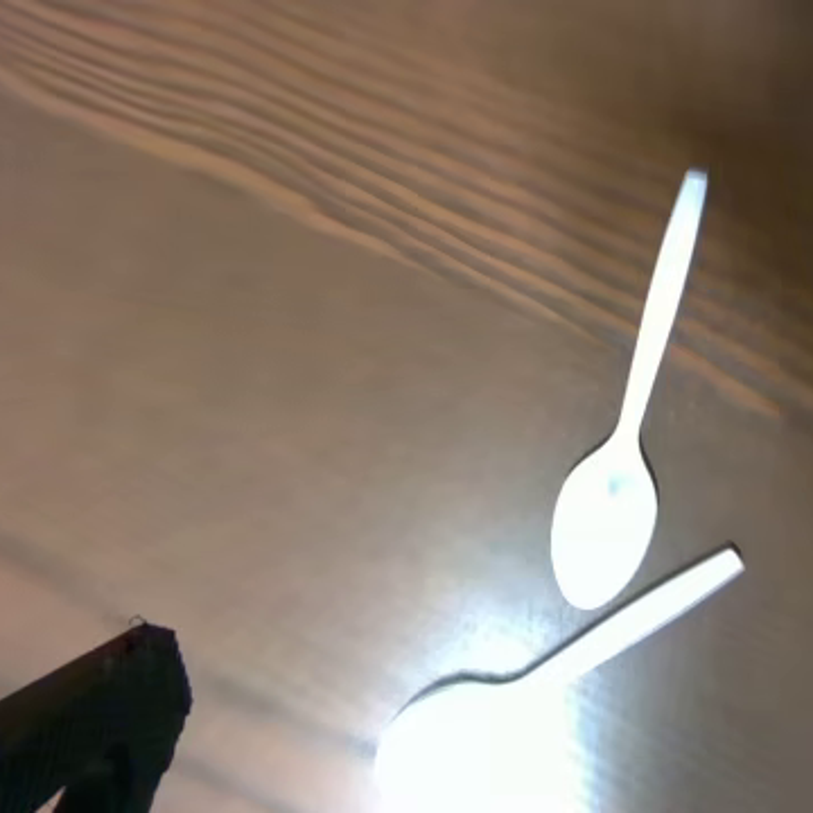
Is the separation between the white handle at pixel (678, 245) and the tool tip below 0.4 meters?
1) No
2) Yes

2)

How much farther forward along the gripper's axis is the spoon at pixel (604, 522) than the fingertips?
1) 0.163 meters
2) 0.108 meters

1)

Is the spoon at pixel (604, 522) leftwards compared to the claw?
1) No
2) Yes

1)

